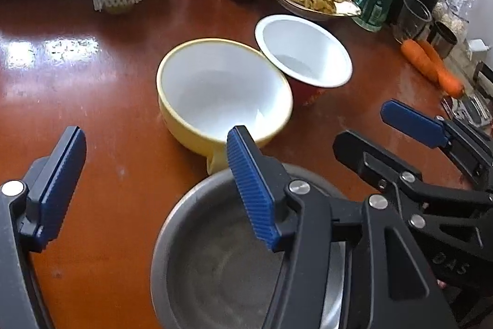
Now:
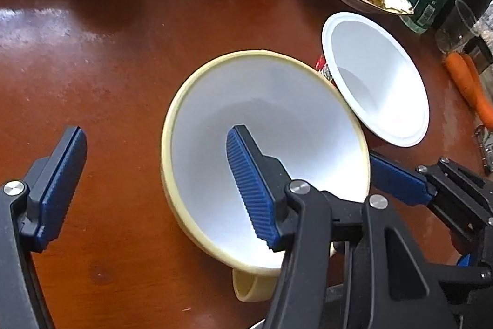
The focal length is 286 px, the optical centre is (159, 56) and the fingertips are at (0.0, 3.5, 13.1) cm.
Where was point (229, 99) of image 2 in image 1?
[195, 70]
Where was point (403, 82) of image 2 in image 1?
[332, 56]
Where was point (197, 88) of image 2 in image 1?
[170, 65]
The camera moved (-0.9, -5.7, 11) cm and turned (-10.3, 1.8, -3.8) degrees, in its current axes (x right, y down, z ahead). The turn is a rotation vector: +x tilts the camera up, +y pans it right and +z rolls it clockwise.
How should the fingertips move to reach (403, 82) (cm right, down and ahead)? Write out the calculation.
Match in image 1: (332, 56)
Lens distortion: too large to triangulate
Depth ≈ 16.2 cm
Right of the camera ≈ 19.2 cm
Down from the camera ≈ 2.0 cm
Offset = (right, down, depth) − fingertips = (19.2, 2.0, 16.2) − (0.0, 3.5, 13.1) = (19.2, -1.5, 3.1) cm
Between the fingers? no
